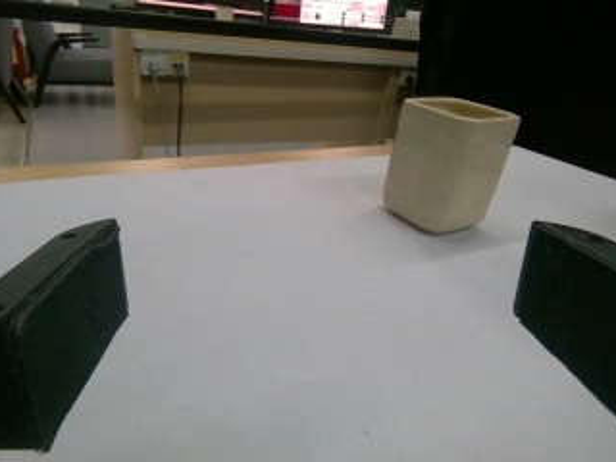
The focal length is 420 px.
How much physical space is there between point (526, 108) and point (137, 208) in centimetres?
134.5

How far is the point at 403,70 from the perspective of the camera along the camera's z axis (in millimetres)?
2005

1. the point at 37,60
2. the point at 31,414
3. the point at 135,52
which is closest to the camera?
the point at 31,414

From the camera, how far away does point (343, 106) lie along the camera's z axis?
1969 mm

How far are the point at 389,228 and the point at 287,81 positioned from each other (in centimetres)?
151.0

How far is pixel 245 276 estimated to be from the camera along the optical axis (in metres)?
0.300

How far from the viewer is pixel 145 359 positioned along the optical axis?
0.716 feet

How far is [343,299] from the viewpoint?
0.292m

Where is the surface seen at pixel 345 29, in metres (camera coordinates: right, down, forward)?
(0.191, -1.047, 2.186)

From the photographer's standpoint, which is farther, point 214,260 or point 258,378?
point 214,260

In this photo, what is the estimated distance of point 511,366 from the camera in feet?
0.840

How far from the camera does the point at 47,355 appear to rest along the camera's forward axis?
0.063 m

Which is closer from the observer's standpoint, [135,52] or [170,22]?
[170,22]

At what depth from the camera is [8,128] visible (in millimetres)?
2634

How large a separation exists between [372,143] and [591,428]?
201.5 centimetres

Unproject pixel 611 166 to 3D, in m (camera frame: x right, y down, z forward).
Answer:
(0.814, -0.174, 1.183)

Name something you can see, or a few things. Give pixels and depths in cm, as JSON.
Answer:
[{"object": "wooden desk", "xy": [255, 95], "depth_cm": 172.0}, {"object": "cup", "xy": [449, 164], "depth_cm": 35.9}]

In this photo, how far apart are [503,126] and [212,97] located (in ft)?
4.771
